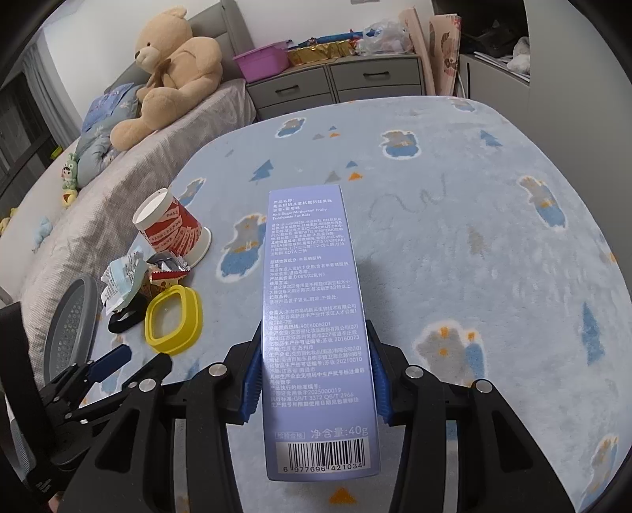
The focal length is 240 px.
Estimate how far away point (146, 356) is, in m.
0.195
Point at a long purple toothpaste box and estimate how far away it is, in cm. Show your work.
Position in the image: (311, 299)
Edge pixels: (262, 337), (366, 330)
Size in the image = sqrt((366 - 262)^2 + (337 - 330)^2) = 104 px
Real size: about 4.2 cm
Distance = focal length * real size / size in the image = 240 * 4.2 / 104 = 9.7 cm
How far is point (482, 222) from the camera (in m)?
0.185
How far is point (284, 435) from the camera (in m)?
0.073
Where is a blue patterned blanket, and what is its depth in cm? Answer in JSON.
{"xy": [493, 252], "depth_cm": 16.5}
